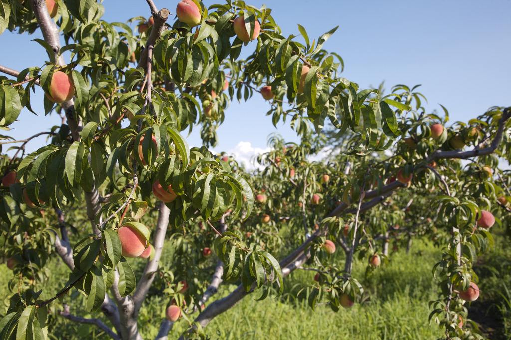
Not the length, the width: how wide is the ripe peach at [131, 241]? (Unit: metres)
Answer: Approximately 0.065m
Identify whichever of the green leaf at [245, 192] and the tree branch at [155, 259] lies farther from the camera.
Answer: The tree branch
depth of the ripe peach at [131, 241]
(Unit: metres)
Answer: Approximately 0.716m
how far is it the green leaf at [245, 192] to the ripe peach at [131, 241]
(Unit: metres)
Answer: Approximately 0.240m
